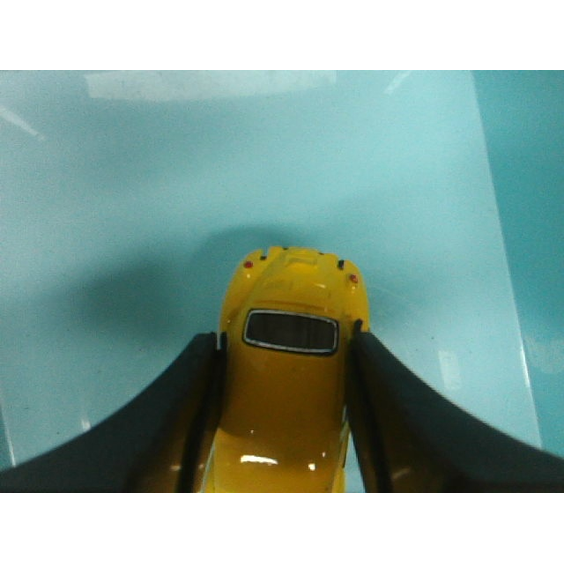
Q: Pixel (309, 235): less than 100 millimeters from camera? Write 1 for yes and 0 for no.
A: 0
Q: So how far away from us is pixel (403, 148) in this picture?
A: Close to 199 millimeters.
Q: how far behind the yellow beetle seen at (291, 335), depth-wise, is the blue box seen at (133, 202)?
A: About 72 millimeters further away.
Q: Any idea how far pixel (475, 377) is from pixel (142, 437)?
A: approx 172 millimeters
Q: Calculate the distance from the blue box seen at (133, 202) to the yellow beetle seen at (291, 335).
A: Estimated: 107 millimeters.
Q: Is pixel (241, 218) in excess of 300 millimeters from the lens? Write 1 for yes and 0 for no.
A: 0
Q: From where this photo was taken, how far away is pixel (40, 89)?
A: Somewhere near 181 millimeters.
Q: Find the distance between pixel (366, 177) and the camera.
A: Looks like 197 millimeters.
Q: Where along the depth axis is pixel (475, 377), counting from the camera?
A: Its depth is about 199 millimeters.
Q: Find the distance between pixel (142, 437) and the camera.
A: Its depth is about 70 millimeters.
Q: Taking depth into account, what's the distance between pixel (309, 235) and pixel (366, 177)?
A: ~37 millimeters
